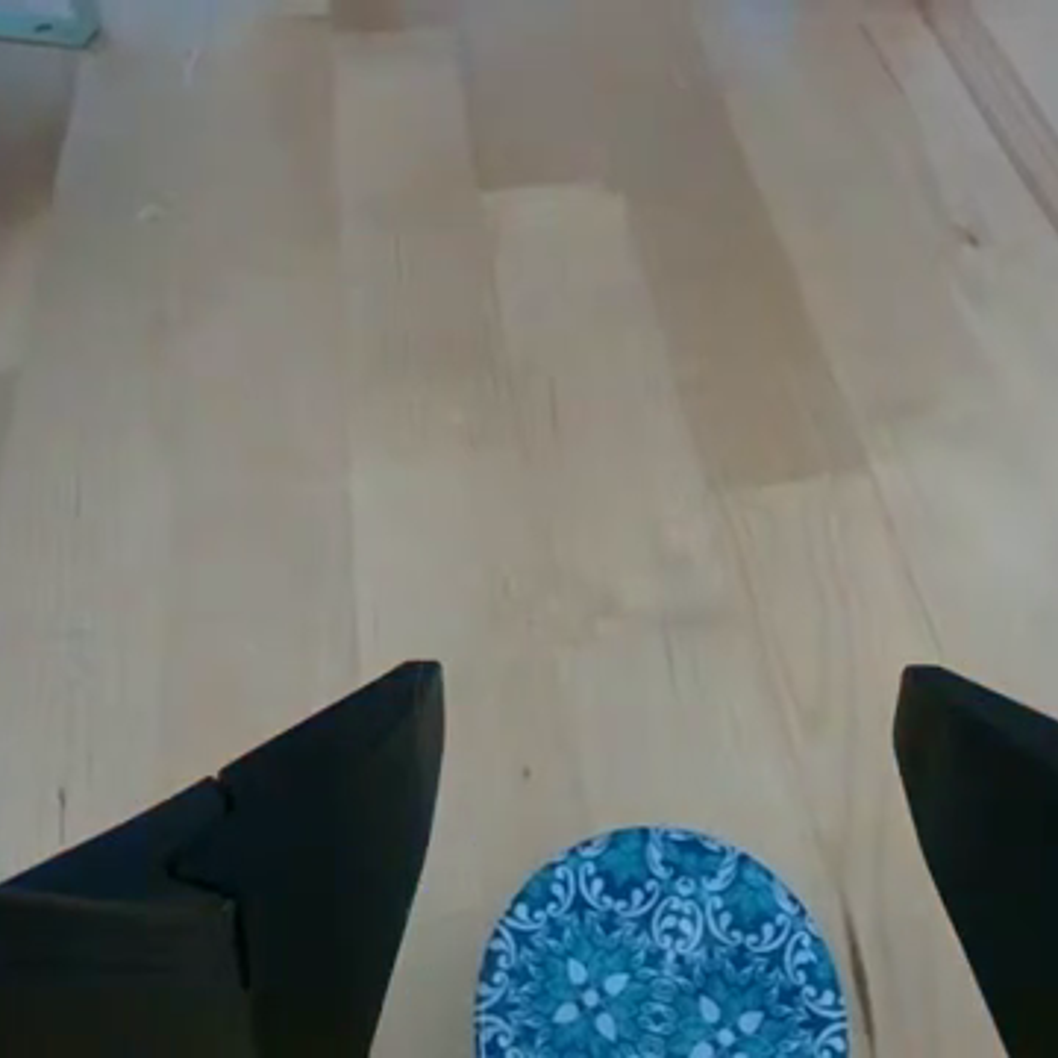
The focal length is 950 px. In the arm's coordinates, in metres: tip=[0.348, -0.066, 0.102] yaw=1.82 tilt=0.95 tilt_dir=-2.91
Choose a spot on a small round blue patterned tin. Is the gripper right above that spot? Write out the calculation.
Small round blue patterned tin: at (659, 956)
Going straight down, the gripper lands at: (625, 879)
Offset right in the picture ≈ 0.006 m
Offset up in the picture ≈ -0.013 m
Picture right, in the arm's axes = (cos(yaw), sin(yaw)) = (cos(1.82), sin(1.82)) = (-0.247, 0.969)
Picture up, in the arm's axes = (-sin(yaw), cos(yaw)) = (-0.969, -0.247)
Move = offset right · picture right + offset up · picture up = 0.006 · (-0.247, 0.969) + (-0.013) · (-0.969, -0.247) = (0.011, 0.009) m
Target = tip + move = (0.348, -0.066) + (0.011, 0.009) = (0.359, -0.057) m
Length of the move = √(0.011² + 0.009²) = 0.014 m
Lined up (within 0.02 m)? 0.014 < 0.02, so yes
